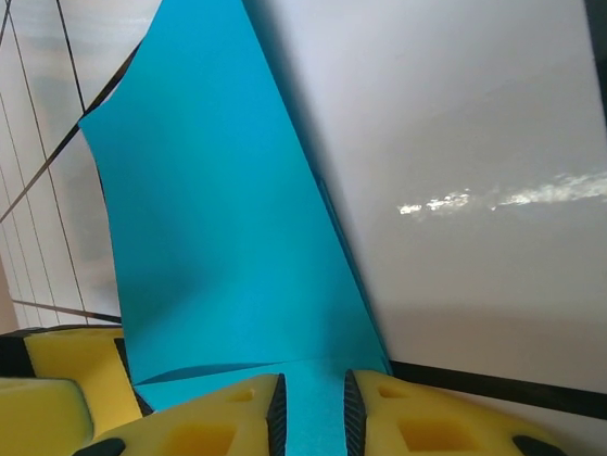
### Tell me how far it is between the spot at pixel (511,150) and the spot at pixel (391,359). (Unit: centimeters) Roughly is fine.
That's roughly 5 cm.

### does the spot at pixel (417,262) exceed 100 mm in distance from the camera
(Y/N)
N.

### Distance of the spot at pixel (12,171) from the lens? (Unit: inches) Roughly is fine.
The depth is 15 in.

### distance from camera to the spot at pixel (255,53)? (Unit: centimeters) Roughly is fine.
10 cm.

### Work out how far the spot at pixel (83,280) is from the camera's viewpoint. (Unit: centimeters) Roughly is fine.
27 cm, roughly.

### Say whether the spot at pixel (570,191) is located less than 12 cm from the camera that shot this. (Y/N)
Y.

